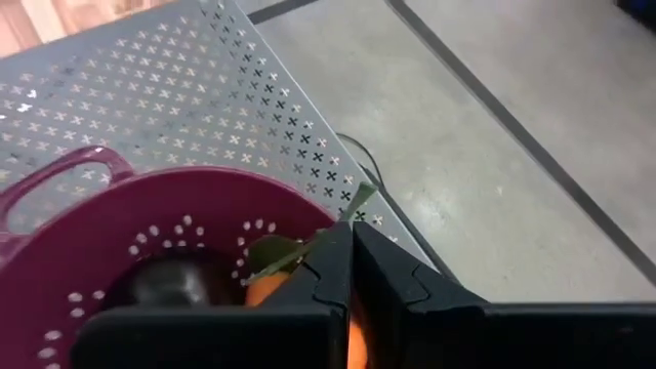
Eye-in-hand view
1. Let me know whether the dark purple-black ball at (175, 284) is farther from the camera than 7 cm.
yes
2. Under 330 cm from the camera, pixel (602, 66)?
yes
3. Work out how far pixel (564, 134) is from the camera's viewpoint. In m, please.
approximately 1.486 m
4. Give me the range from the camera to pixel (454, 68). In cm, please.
approximately 155.5 cm
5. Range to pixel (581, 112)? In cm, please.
approximately 155.0 cm
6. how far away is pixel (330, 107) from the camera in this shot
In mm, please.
approximately 1383 mm
